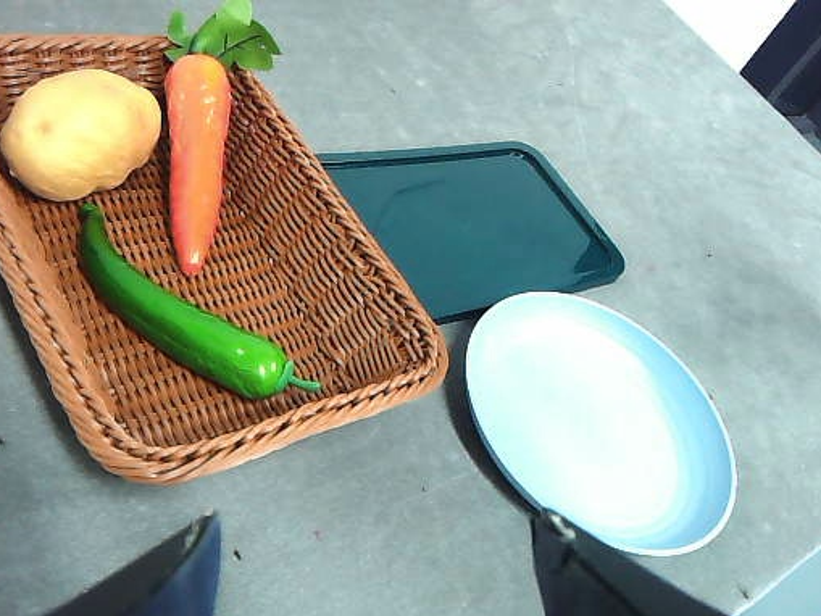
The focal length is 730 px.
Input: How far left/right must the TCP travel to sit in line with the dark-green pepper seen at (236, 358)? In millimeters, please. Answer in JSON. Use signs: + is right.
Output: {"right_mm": -72}
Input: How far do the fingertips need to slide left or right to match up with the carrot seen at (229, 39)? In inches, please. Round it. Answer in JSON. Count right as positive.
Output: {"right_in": -4}
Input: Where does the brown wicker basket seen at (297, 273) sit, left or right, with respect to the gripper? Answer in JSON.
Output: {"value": "left"}
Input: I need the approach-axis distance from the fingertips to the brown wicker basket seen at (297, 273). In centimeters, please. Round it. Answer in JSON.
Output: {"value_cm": 33}
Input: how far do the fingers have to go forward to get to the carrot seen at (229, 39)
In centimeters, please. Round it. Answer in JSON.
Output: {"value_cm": 38}
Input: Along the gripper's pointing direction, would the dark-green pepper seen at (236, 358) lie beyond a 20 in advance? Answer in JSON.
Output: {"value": false}
